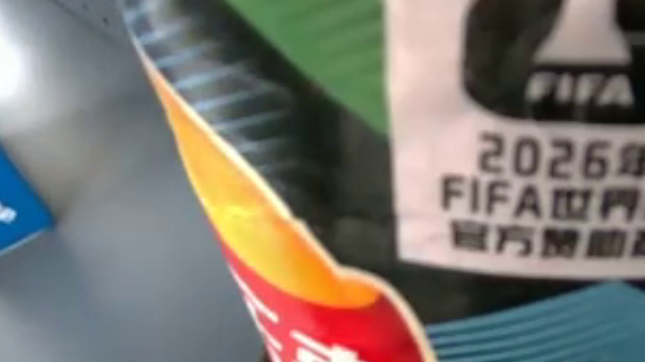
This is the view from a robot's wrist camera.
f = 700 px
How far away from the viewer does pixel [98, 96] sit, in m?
~0.465 meters

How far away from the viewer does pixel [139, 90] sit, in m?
~0.462 meters

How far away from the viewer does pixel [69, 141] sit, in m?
~0.434 meters

